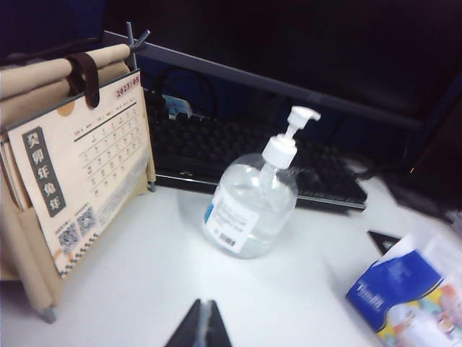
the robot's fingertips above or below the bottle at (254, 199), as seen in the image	below
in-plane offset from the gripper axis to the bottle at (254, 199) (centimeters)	2 right and 10 down
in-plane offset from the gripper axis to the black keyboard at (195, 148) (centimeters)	5 left and 10 down
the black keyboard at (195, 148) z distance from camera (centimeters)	44
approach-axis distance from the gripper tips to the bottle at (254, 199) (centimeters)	21
